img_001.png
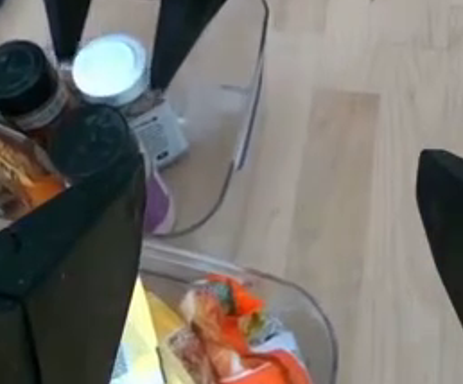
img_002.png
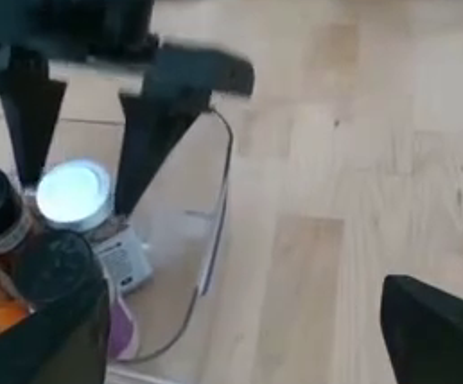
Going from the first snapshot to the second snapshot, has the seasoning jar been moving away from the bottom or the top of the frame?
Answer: the top
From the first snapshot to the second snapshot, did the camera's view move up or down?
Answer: up
